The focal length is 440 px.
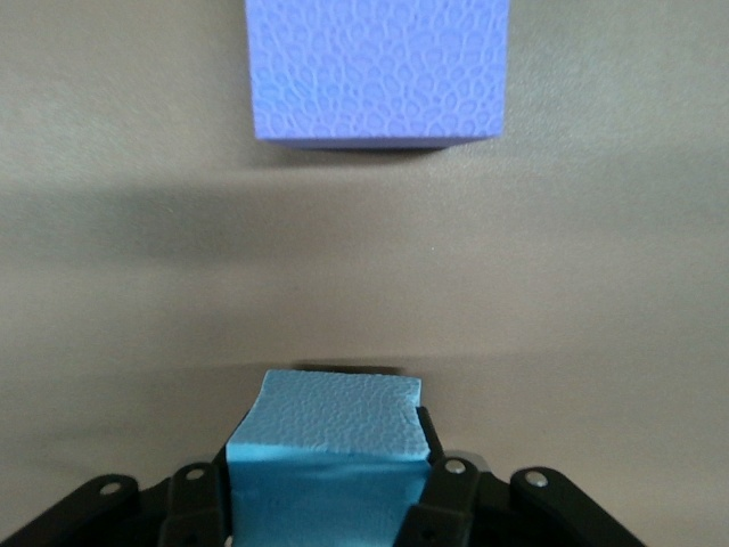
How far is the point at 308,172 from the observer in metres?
0.158

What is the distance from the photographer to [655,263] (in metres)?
0.170

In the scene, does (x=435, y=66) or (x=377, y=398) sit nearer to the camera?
(x=435, y=66)

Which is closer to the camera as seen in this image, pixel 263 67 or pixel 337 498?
pixel 263 67

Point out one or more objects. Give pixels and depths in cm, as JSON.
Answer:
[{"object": "purple block", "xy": [376, 68], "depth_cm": 9.8}]

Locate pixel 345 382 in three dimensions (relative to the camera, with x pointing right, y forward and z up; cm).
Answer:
(-0.8, 16.5, -4.0)

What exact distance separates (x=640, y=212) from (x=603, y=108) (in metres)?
0.042

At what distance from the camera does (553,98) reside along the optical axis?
0.155 metres

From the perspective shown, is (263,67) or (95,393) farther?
(95,393)

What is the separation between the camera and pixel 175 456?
0.183 meters

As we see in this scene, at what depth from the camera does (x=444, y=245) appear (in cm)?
16.6

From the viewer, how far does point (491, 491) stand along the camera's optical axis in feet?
0.370

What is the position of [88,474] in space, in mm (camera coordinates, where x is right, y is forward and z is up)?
(-117, 183, -84)

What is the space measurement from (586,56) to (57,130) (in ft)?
0.610

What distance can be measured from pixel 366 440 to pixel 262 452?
0.030 meters

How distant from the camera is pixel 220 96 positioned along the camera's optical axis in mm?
151

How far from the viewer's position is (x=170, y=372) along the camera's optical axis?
0.174 m
